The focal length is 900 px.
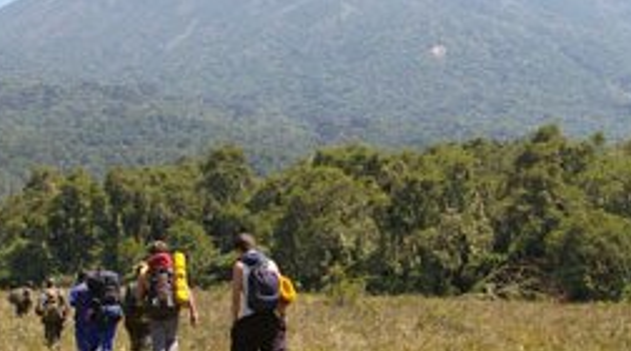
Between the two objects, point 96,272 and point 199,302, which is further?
point 199,302

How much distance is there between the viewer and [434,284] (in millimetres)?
59019

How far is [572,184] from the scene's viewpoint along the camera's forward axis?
214 feet

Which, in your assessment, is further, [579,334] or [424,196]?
[424,196]

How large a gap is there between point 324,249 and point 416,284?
335 inches

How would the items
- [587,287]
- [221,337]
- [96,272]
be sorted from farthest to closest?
[587,287]
[221,337]
[96,272]

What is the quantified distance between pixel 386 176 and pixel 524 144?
11.4m

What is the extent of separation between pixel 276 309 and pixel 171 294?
1809mm

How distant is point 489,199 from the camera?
64.9m

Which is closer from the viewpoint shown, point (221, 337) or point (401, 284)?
point (221, 337)

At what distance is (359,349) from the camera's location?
14.8m

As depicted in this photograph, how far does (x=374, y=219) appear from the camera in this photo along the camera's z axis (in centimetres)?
6874

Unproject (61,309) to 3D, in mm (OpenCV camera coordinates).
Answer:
(-4594, 2423, 16007)

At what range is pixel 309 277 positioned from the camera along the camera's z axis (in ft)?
218

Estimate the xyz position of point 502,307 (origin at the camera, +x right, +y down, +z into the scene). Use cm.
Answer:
(586, 415, 2862)

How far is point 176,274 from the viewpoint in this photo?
1176 centimetres

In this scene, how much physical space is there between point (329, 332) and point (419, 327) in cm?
266

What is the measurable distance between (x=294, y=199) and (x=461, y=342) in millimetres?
54722

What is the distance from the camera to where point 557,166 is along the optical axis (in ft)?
217

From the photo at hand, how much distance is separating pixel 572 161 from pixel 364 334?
55087mm

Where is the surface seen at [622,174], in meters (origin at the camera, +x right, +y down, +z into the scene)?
(21.87, -0.07, 65.31)

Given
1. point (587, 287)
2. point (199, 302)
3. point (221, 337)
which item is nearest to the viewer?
point (221, 337)

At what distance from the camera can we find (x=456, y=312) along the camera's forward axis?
25290 mm
